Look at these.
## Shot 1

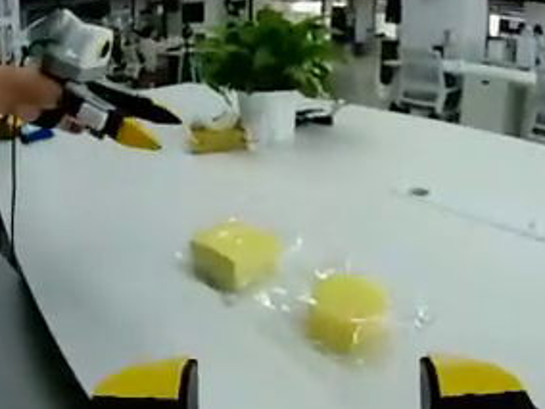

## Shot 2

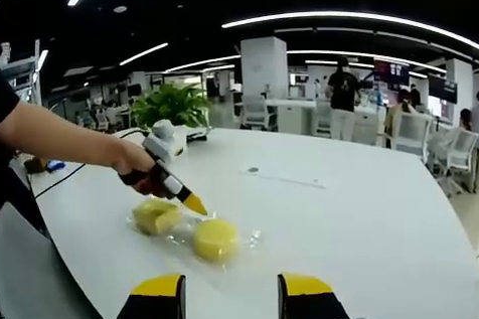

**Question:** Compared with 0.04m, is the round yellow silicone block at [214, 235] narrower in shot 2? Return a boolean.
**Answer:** false

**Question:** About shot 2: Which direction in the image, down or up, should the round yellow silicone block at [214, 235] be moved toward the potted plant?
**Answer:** up

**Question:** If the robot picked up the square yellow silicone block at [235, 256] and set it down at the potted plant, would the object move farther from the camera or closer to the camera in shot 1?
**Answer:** farther

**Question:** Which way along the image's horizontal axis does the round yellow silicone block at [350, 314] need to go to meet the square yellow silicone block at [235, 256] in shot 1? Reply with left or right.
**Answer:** left

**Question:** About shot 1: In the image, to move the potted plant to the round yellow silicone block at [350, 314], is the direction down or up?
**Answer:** down

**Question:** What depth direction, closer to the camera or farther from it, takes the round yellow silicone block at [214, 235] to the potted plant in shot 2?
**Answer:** farther

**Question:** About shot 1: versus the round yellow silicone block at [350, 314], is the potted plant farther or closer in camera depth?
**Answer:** farther

